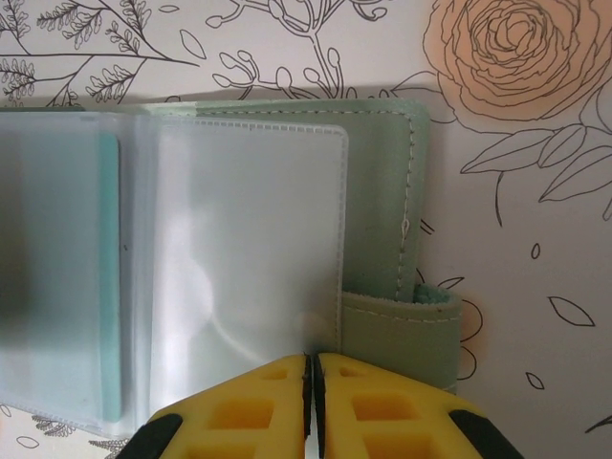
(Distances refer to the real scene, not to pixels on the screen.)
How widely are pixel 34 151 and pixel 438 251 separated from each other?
118mm

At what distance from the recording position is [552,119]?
78 mm

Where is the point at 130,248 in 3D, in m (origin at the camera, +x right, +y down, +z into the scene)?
(-0.050, 0.005, 0.105)

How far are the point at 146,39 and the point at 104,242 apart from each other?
6.0cm

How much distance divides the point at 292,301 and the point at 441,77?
0.206ft

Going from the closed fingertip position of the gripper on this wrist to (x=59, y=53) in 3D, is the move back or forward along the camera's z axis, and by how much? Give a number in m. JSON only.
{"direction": "forward", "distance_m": 0.025}

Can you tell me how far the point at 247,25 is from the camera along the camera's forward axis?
0.320ft

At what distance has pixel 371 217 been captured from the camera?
87 millimetres

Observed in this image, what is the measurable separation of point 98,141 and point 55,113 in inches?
0.79

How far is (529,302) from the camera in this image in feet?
0.27

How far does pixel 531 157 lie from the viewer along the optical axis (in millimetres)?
80

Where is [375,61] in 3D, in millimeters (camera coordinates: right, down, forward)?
(16, -40, 89)

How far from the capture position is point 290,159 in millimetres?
89

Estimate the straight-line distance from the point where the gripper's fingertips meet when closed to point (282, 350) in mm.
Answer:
9

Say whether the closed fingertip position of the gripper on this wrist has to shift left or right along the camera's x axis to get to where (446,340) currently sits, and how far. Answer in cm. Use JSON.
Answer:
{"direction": "right", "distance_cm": 2.9}

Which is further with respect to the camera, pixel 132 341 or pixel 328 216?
pixel 132 341

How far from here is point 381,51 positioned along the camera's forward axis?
88 mm

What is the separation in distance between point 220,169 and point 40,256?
0.219 ft

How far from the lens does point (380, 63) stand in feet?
0.29

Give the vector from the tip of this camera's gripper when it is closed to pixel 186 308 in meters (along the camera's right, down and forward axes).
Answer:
(-0.035, -0.014, 0.009)

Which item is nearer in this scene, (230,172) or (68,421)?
(230,172)

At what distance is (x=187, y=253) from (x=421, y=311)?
0.199ft

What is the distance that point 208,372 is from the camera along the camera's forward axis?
102mm

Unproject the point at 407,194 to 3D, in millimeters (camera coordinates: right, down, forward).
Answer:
(23, -8, 85)
